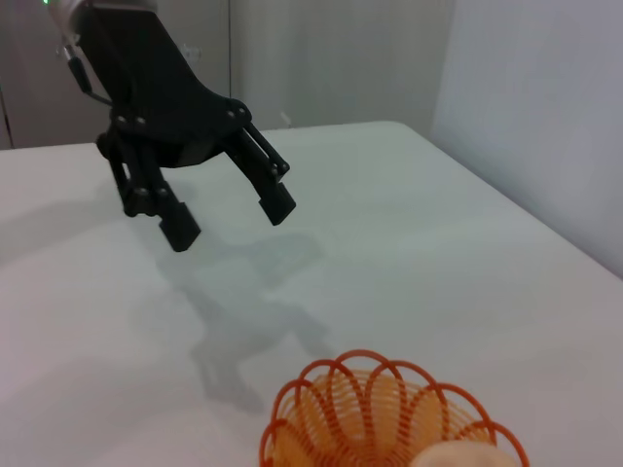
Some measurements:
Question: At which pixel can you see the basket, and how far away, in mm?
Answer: (321, 390), 342 millimetres

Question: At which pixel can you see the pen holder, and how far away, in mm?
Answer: not found

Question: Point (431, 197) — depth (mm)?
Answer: ~681 millimetres

